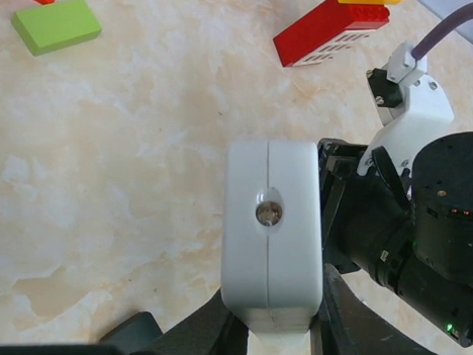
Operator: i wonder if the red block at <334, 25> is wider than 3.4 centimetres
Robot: yep
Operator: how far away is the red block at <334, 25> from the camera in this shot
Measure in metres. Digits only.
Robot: 0.404
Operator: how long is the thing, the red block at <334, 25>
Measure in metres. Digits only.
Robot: 0.101
